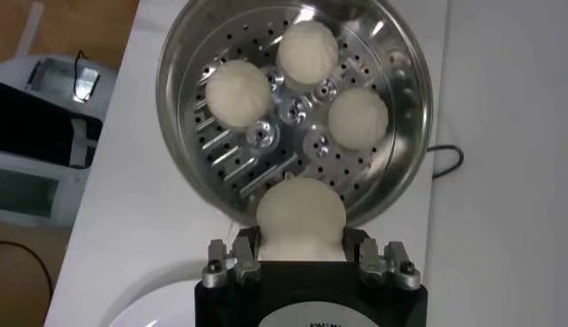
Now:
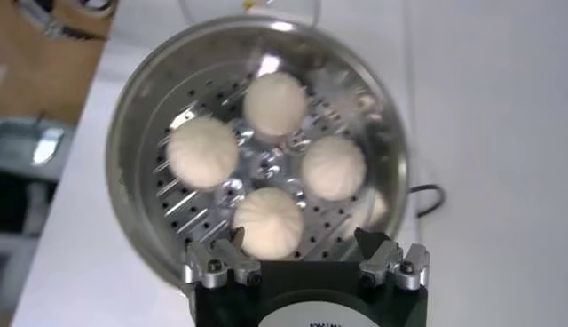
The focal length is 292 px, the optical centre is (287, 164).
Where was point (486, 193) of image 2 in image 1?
[507, 161]
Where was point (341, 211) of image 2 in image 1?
[360, 160]
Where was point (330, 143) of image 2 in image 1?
[357, 94]
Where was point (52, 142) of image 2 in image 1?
[90, 82]
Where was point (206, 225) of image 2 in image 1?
[237, 161]
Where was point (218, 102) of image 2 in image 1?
[255, 47]
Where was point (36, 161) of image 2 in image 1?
[76, 99]
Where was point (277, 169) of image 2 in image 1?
[305, 115]
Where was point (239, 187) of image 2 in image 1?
[268, 128]
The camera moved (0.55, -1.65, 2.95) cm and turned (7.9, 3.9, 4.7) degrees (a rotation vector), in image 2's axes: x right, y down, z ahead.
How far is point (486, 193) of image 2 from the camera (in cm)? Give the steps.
In image 1: (507, 161)
Lens distortion: small
Corrected for the turn = (507, 161) rotated by (-7.9, -3.9, -4.7) degrees = (479, 184)
Shift in y = 184 - 193 = -9 px, too small to triangulate
Estimated depth ≈ 58.3 cm
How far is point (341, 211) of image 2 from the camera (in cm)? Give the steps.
In image 1: (360, 160)
Lens distortion: small
Corrected for the turn = (360, 160) rotated by (-7.9, -3.9, -4.7) degrees = (341, 195)
Shift in y = 195 - 211 = -16 px
Pixels from centre = 195 - 164 = 31 px
Depth = (focal length × move down - pixels from centre × move ahead) / shift = (292 × (-1.65) - 31 × 2.95) / (-16) = (-481.8 - 91.45) / (-16) = -573.25 / (-16) = 35.8 cm
